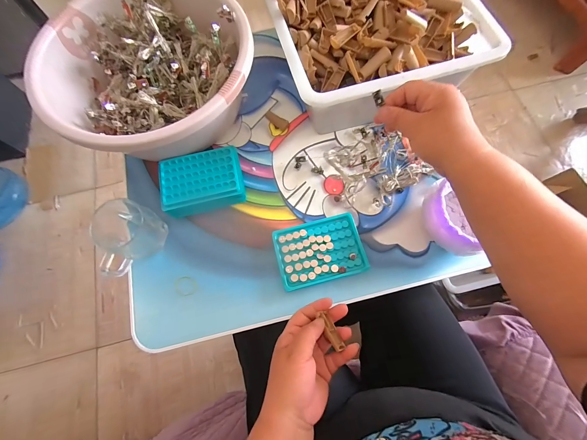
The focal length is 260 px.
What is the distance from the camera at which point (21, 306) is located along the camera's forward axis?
0.925m

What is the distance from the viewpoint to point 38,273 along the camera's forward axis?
3.187 feet

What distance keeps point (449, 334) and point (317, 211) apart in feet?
0.991

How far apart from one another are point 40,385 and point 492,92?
6.518 ft

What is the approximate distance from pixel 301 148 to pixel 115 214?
33.3 centimetres

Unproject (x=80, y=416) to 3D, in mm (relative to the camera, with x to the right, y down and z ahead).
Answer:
(-659, 605, 817)

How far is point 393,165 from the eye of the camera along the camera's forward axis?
1.497 ft

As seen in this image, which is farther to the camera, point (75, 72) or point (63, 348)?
point (63, 348)

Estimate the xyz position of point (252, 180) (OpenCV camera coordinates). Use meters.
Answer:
(-0.073, -0.070, 0.472)

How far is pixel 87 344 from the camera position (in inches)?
33.84

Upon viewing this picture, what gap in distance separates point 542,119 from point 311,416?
145.5 centimetres

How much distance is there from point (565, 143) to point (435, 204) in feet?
3.827

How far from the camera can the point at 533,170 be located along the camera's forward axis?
1109 millimetres

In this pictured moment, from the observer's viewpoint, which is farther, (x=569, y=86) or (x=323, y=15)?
(x=569, y=86)

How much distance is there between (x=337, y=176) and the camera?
46.1cm

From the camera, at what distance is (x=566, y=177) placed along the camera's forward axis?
0.779 metres

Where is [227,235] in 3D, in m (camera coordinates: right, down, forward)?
(-0.113, 0.026, 0.454)

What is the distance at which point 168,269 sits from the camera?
1.368 feet

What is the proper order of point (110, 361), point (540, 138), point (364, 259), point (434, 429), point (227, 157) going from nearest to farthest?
point (434, 429) → point (364, 259) → point (227, 157) → point (110, 361) → point (540, 138)

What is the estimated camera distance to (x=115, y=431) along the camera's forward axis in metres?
0.792

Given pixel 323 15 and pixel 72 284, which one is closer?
pixel 323 15

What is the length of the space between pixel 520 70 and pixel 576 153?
459 millimetres

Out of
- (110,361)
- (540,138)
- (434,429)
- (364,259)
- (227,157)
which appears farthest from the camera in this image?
(540,138)
